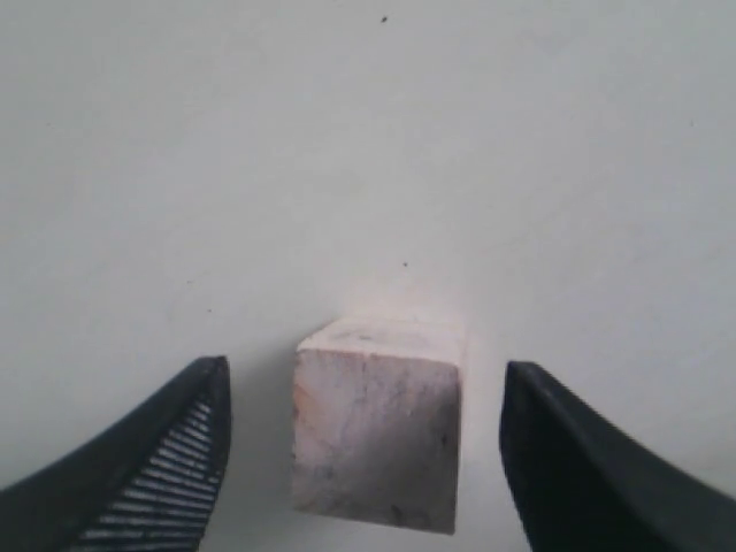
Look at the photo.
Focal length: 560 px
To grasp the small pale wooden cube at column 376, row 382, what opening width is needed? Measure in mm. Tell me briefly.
The small pale wooden cube at column 376, row 382: about 37 mm.
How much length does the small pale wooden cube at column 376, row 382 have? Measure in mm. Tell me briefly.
It's 51 mm long.
